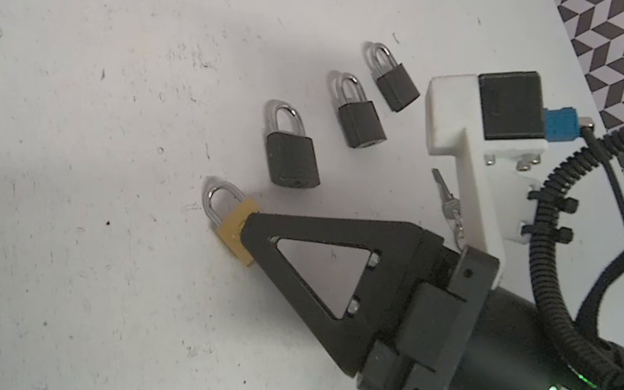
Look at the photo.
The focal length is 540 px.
**Question:** What's the 3D distance the spot at <108, 323> to the spot at <152, 63>? Roughly is fine.
**Answer:** About 14 centimeters, straight-line.

**Question:** How far is the spot at <372, 31> away from the spot at <160, 200>? Roughly is fine.
**Answer:** Estimated: 26 centimeters.

**Question:** From the camera, how far is the spot at <108, 323>? Roughly is fine.
**Answer:** Roughly 23 centimeters.

**Question:** How far away from the viewer does the spot at <372, 31> sit? Roughly is fine.
**Answer:** I'd say 45 centimeters.

**Question:** how far is it the spot at <221, 116> to the spot at <58, 291>
Roughly is fine.
**Answer:** Approximately 14 centimeters.

**Question:** Tell me the distance from the viewpoint to the spot at <58, 291>. Roughly is fine.
**Answer:** Looks like 21 centimeters.

